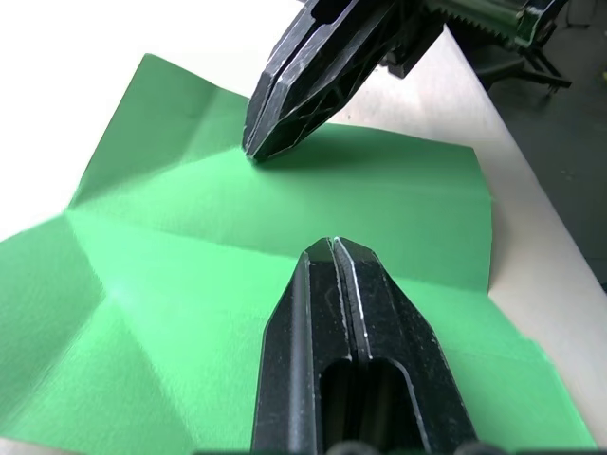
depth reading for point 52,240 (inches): 4.0
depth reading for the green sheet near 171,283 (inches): 3.9
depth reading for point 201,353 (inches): 3.4
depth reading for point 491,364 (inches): 3.9
